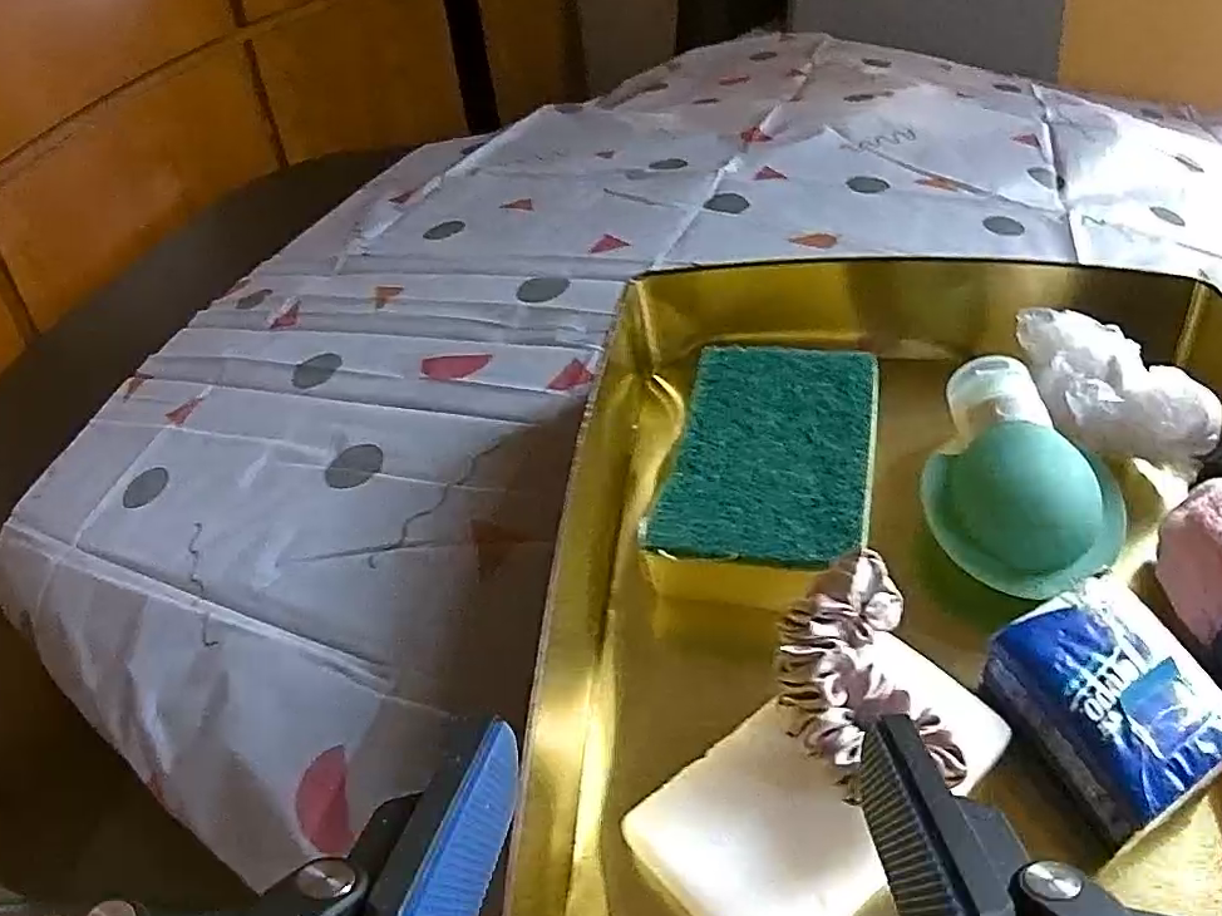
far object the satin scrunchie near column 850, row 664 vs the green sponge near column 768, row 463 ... green sponge
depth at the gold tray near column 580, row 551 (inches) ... 9.0
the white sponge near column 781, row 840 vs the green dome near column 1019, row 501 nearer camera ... white sponge
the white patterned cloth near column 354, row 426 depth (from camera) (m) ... 0.344
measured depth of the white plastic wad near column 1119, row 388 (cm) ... 24.8
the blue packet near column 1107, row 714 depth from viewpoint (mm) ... 181
